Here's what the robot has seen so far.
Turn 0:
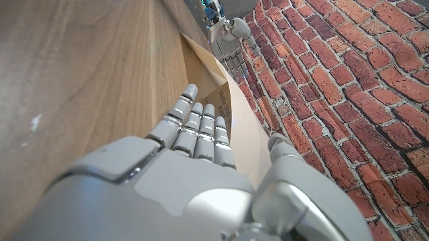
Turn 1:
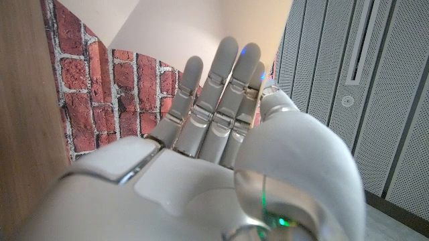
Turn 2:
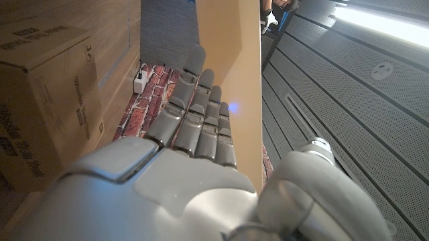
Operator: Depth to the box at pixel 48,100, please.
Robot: 178 millimetres.
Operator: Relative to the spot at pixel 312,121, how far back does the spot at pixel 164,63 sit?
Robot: 540 millimetres.
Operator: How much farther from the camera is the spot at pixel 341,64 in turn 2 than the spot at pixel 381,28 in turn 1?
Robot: 239 millimetres.
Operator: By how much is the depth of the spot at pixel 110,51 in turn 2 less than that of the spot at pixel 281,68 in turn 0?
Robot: 309 millimetres.
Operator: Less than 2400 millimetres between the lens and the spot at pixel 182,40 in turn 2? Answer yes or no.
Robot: Yes.
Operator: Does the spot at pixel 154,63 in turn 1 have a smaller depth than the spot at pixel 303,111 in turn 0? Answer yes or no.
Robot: Yes.
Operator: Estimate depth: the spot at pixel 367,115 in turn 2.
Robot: 942 millimetres.
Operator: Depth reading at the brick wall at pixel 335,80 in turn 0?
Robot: 666 millimetres.
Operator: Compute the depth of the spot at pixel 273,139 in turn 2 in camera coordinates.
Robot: 1693 millimetres.
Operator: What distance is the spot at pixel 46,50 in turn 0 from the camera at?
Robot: 98 millimetres.
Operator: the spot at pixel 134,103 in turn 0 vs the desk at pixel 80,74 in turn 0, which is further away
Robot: The spot at pixel 134,103 in turn 0.
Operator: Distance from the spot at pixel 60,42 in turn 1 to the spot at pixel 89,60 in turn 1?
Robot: 73 millimetres.
